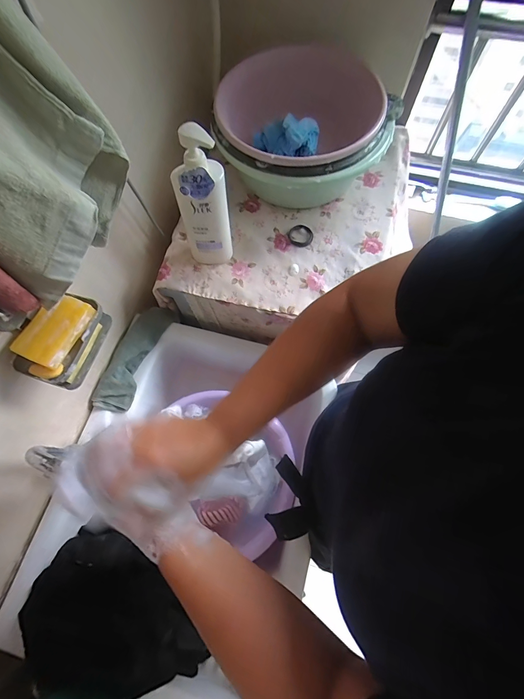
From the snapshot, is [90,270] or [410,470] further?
[90,270]

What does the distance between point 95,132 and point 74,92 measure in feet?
0.113

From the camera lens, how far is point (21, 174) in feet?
0.964

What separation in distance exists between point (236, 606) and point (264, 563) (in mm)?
340

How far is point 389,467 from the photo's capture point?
305 mm

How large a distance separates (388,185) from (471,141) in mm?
620

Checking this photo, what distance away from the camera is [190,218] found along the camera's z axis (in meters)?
0.568

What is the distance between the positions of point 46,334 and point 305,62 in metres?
0.783

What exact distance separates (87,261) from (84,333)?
230 mm

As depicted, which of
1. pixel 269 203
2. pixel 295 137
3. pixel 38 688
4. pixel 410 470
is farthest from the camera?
pixel 269 203

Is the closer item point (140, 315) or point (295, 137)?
point (295, 137)

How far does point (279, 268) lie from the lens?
2.233ft

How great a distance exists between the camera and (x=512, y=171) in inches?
37.15

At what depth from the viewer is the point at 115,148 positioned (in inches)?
13.94

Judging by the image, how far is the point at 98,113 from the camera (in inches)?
12.88

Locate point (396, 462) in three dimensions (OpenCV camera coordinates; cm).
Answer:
(12.9, 10.8, 30.3)

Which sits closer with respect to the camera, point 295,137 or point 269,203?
point 295,137

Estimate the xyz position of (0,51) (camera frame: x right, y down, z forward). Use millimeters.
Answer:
(-216, -247, 262)

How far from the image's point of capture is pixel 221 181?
521mm

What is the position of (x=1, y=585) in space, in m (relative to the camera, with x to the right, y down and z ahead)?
(-0.479, 0.434, 0.581)

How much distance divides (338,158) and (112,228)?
45.5 cm

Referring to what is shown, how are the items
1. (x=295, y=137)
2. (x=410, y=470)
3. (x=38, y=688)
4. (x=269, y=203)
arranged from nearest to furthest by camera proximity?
(x=410, y=470)
(x=38, y=688)
(x=295, y=137)
(x=269, y=203)

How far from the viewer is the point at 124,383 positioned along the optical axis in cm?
68.8
